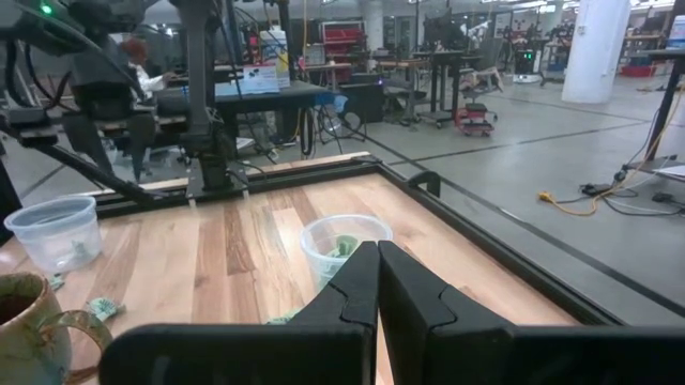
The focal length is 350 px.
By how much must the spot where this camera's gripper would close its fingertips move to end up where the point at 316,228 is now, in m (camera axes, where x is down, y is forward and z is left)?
(0.024, 0.315, 0.044)

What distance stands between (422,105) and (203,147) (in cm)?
468.3

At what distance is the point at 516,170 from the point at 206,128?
310.9cm

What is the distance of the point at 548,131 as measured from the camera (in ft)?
13.47

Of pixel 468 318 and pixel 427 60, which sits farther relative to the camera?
pixel 427 60

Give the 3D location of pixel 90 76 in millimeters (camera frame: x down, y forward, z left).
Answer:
(-135, 397, 293)

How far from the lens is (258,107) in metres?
1.24

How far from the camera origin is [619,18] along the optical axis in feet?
13.88

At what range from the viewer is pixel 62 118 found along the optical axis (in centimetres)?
38.3

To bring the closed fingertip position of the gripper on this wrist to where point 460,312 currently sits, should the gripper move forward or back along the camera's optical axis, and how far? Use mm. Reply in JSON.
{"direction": "back", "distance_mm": 46}

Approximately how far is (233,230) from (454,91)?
4.54 metres

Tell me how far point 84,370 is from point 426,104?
509.8 centimetres

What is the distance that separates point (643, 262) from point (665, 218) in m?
0.68

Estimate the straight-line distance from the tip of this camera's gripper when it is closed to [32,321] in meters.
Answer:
0.31

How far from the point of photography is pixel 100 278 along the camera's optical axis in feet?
1.60

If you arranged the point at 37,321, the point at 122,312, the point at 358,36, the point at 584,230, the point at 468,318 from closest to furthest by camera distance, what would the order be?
the point at 468,318 → the point at 37,321 → the point at 122,312 → the point at 584,230 → the point at 358,36

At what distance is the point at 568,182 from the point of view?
2885 millimetres

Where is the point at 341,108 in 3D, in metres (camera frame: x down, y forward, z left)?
(-0.960, 3.917, 0.024)

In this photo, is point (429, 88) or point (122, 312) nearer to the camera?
point (122, 312)

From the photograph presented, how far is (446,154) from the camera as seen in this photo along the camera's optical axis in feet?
12.01

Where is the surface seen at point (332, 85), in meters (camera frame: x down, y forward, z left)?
(-1.449, 4.627, 0.157)

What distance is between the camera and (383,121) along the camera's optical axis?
5006mm

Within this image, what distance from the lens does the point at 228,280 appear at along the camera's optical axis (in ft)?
1.55

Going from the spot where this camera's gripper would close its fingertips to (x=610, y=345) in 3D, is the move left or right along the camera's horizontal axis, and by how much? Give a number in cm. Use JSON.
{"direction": "right", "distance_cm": 1.7}

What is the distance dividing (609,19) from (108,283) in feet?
18.63

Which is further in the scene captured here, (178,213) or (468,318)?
(178,213)

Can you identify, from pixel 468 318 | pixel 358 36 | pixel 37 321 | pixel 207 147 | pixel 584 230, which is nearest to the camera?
pixel 468 318
